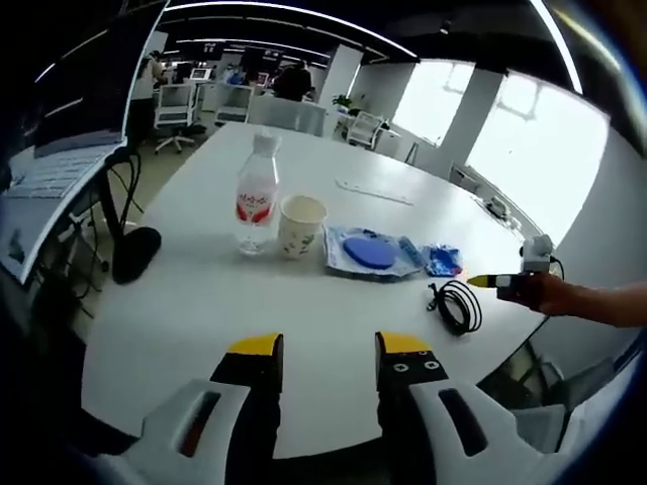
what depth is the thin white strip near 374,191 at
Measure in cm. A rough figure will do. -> 66 centimetres
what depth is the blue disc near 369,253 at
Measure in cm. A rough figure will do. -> 38 centimetres
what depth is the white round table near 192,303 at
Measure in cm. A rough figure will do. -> 21 centimetres
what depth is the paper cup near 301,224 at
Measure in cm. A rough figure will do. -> 28 centimetres
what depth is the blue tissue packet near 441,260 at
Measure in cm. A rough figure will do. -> 46 centimetres
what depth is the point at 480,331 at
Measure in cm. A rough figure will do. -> 33 centimetres
